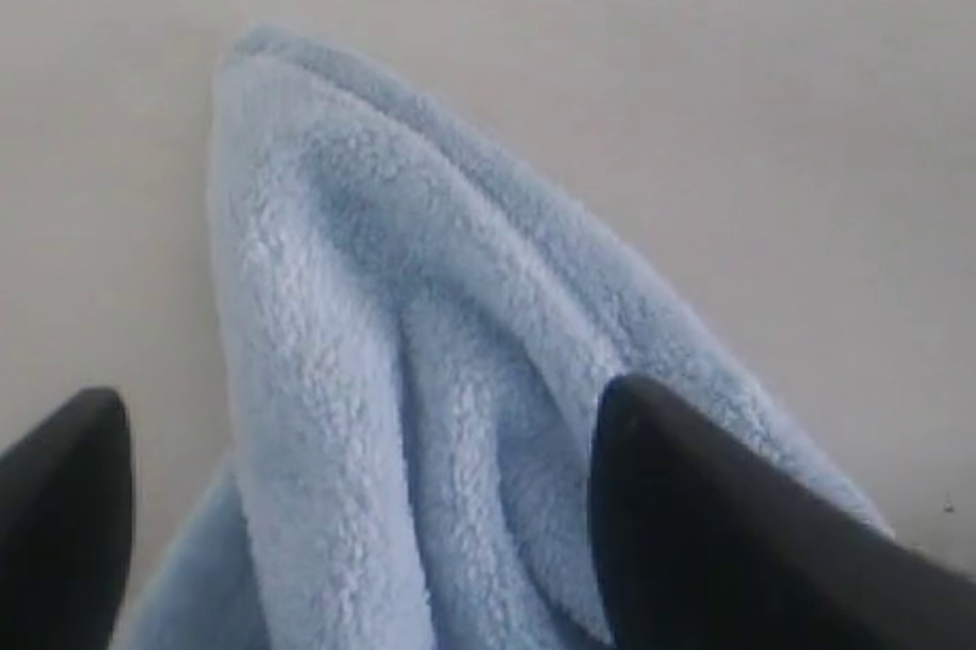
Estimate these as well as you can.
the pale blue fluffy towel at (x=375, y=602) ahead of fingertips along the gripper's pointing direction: 6.4 cm
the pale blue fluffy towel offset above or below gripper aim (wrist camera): down by 6.8 cm
